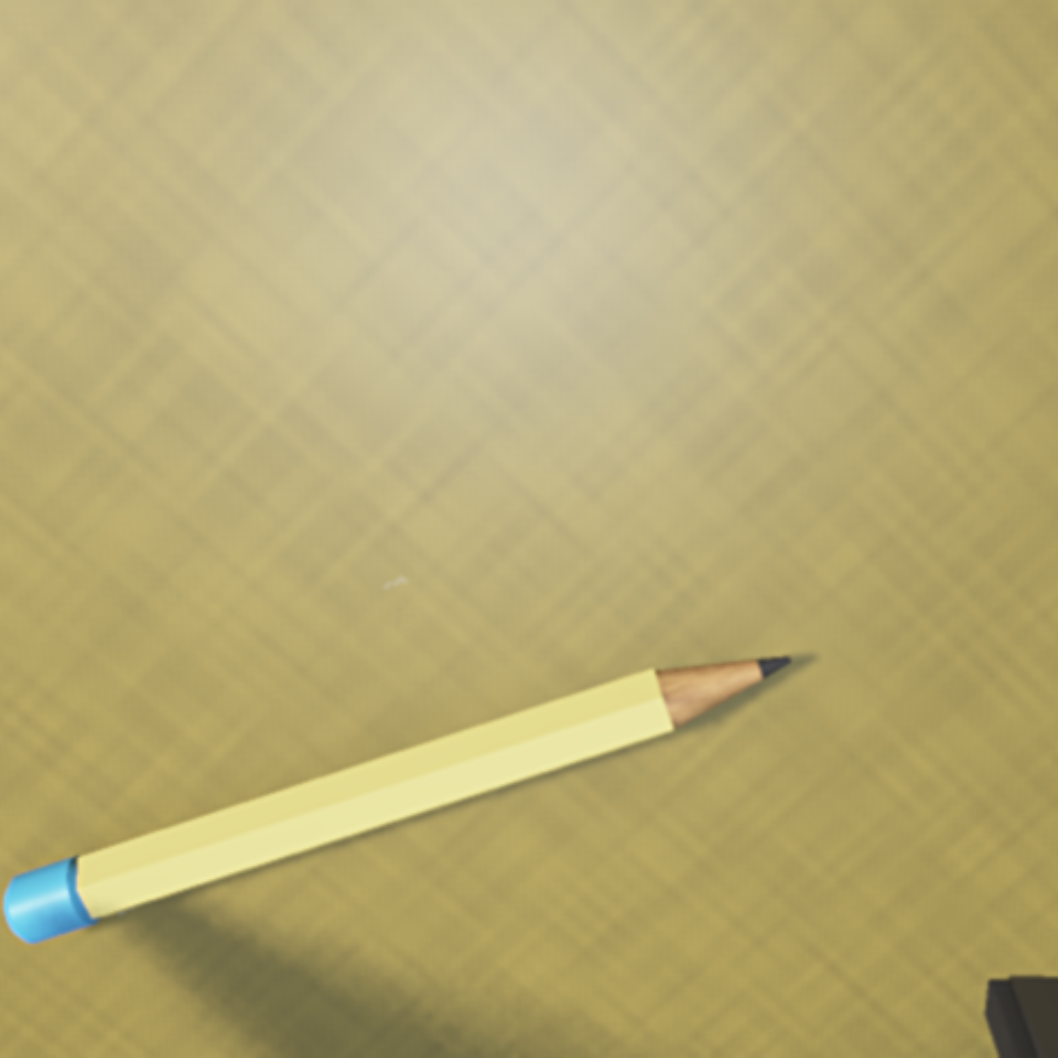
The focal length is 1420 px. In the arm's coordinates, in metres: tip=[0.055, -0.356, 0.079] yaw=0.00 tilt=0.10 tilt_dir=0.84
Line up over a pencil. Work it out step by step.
Pencil: pixel (371, 796)
Going straight down, the gripper lands at: (433, 815)
Offset right in the image ≈ -0.005 m
Offset up in the image ≈ 0.006 m
Image right, in the arm's axes = (cos(yaw), sin(yaw)) = (cos(0.00), sin(0.00)) = (1.000, 0.000)
Image up, in the arm's axes = (-sin(yaw), cos(yaw)) = (0.000, 1.000)
Move = offset right × image right + offset up × image up = -0.005 × (1.000, 0.000) + 0.006 × (0.000, 1.000) = (-0.005, 0.006) m
Goal = tip + move = (0.055, -0.356) + (-0.005, 0.006) = (0.050, -0.350) m
Length of the move = √((-0.005)² + 0.006²) = 0.008 m
Lined up before the move (within 0.02 m)? 0.008 < 0.02, so yes
